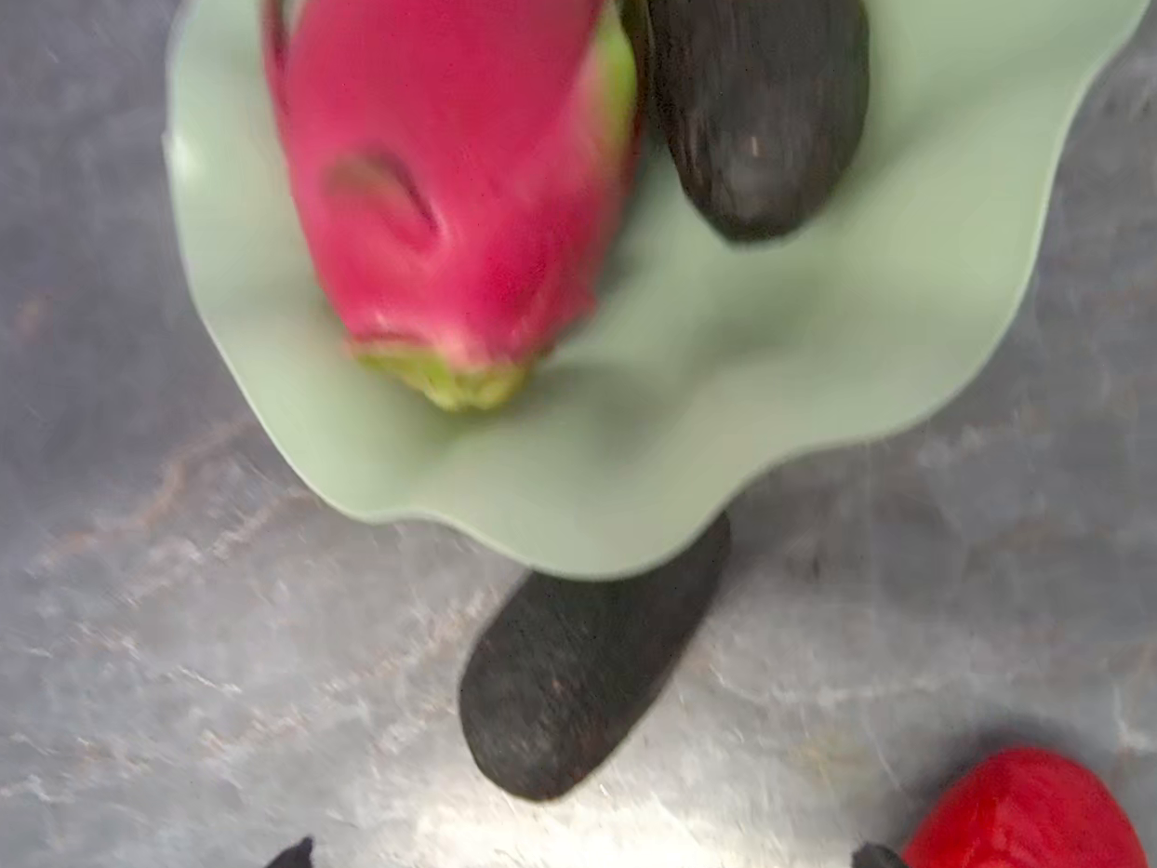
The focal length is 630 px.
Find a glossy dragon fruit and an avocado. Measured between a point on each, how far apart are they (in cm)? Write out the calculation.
Glossy dragon fruit: at (453, 98), depth ≈ 12.5 cm
Avocado: at (756, 55), depth ≈ 13.9 cm
Difference in the image plane ≈ 6.7 cm
Depth difference = 13.9 - 12.5 = 1.4 cm
Total distance = sqrt(difference in the image plane^2 + depth difference^2) = sqrt(6.7^2 + 1.4^2) = 6.8 cm
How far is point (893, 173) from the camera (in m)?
0.144
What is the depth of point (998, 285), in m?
0.115
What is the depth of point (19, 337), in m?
0.287
